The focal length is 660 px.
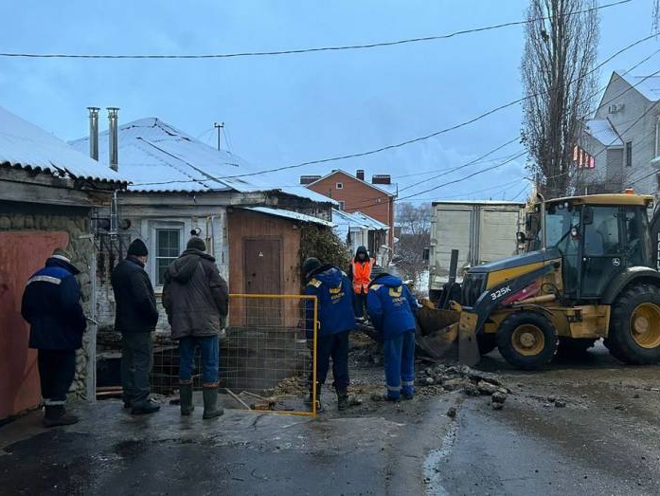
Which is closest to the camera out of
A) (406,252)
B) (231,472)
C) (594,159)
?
(231,472)

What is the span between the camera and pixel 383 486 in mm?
4635

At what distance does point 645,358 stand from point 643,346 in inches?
7.9

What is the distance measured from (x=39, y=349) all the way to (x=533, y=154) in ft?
78.2

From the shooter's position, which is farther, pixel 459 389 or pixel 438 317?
pixel 438 317

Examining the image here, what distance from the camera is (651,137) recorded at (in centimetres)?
3539

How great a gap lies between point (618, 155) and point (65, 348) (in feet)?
124

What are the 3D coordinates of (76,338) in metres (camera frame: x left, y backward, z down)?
(2.35, -6.04, 0.83)

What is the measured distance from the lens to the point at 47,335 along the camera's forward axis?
19.2ft

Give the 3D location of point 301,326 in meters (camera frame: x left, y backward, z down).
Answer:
(0.41, -9.36, 1.12)

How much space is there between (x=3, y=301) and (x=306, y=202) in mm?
12000

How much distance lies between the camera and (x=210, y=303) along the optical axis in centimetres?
632

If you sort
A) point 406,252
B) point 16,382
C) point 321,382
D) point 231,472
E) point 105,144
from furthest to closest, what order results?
point 406,252
point 105,144
point 321,382
point 16,382
point 231,472

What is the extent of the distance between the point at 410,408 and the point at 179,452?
2997 mm

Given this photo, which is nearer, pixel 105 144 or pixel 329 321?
pixel 329 321

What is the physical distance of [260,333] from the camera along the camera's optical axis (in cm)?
970

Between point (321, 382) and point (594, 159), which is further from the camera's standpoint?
point (594, 159)

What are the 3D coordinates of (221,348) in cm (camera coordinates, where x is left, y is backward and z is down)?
(170, -1023, 157)

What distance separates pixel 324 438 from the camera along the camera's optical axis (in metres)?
5.76

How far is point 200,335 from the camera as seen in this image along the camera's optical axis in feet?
20.5

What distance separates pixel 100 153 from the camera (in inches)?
687

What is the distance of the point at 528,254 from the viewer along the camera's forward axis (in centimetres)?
1096

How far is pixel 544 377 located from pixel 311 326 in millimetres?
3979
